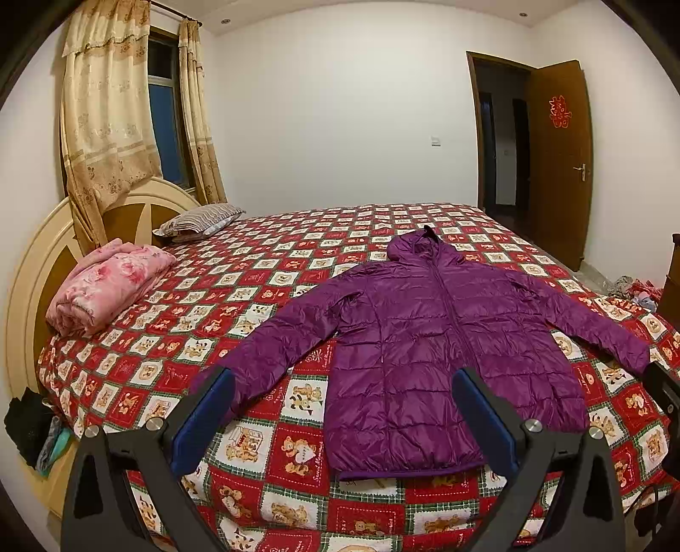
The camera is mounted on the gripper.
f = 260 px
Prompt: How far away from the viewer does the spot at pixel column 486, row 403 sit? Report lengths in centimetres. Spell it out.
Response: eight centimetres

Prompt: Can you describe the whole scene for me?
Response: This is a bedroom with plain white walls, a curtained window and an open brown door with a red decoration on it. A large bed has a red and white checked cover with teddy bear pictures, and a hooded puffer jacket is laid out flat on top. Two dark gripper arms with blue pads reach in from the bottom of the view.

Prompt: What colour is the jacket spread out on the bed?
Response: Purple

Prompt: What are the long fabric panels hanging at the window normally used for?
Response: Blocking light and giving privacy

